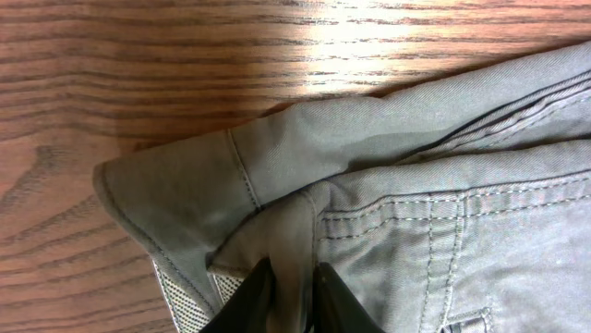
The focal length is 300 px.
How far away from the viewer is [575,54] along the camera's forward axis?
3.94 inches

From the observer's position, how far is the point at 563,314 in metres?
0.144

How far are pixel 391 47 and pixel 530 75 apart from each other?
1.94 inches

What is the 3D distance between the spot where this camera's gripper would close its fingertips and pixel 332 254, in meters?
0.023

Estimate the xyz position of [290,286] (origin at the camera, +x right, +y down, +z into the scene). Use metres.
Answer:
(-0.002, 0.029, 0.074)

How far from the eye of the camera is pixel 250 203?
10.2cm

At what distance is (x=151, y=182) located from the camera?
9.7cm

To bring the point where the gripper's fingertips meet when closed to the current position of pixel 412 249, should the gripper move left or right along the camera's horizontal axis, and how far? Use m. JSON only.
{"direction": "right", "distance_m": 0.047}

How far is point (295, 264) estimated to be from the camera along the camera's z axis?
0.274ft

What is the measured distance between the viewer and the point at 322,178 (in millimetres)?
106

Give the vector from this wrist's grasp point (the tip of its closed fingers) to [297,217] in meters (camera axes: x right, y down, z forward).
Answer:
(0.001, -0.017, 0.004)

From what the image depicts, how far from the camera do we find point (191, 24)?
0.289 ft

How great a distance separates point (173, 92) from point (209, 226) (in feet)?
0.149

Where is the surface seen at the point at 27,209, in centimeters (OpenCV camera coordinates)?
(-9.3, 1.4, 10.2)

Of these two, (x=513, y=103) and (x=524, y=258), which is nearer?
(x=513, y=103)

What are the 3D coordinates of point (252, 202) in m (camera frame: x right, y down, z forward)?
(-0.015, 0.012, 0.102)

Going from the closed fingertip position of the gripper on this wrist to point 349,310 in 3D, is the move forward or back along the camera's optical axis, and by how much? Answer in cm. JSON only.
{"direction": "back", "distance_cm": 3.6}

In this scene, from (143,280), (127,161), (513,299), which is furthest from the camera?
(513,299)

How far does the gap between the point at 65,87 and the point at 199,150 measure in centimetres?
4.4

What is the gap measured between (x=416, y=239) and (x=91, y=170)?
12.0 cm

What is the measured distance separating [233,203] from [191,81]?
4.1 cm

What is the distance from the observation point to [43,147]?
3.77 inches

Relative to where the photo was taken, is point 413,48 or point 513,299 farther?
point 513,299

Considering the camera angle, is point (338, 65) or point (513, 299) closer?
point (338, 65)

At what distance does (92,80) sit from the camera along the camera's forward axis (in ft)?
0.297

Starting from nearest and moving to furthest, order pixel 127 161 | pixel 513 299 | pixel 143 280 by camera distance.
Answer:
pixel 127 161 < pixel 143 280 < pixel 513 299

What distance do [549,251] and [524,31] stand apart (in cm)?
9.3
